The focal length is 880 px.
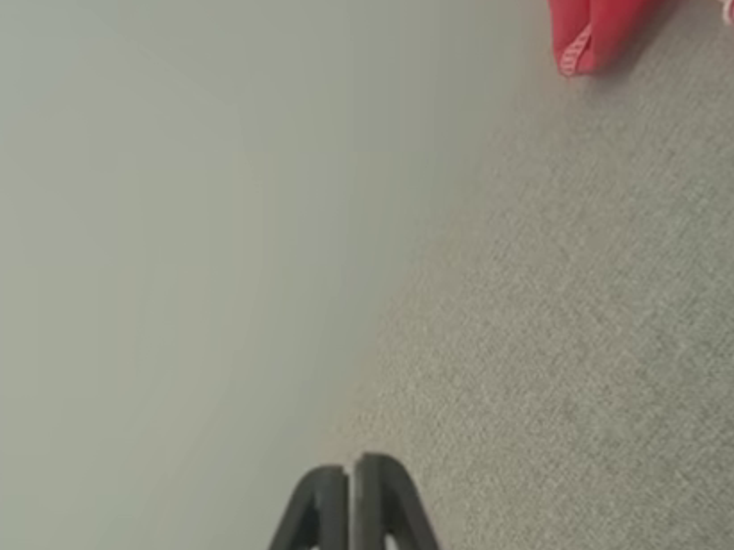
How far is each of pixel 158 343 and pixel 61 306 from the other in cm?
9.5

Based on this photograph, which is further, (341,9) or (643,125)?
(341,9)

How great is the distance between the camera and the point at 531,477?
277 mm

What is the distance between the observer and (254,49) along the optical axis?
2.475 feet

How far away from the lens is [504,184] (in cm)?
38.1

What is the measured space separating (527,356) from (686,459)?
0.095m

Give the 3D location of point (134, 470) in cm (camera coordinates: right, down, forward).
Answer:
(-24.6, 20.4, 89.7)

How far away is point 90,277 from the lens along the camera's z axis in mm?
814

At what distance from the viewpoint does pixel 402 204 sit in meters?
0.812

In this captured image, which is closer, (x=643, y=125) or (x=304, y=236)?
(x=643, y=125)

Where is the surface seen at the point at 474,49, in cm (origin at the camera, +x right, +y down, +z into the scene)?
(8.7, -18.5, 76.8)

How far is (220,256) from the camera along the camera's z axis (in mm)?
817

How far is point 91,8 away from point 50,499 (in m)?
0.492

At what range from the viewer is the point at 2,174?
771mm

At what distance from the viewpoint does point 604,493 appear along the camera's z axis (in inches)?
9.42

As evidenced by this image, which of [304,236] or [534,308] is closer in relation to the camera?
[534,308]

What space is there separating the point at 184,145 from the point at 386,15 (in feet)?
0.657

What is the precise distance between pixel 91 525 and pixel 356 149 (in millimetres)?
494

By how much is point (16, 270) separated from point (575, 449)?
0.668 metres

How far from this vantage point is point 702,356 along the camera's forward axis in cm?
22.2

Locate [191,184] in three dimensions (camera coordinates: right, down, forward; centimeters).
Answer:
(-15.6, -7.8, 79.1)
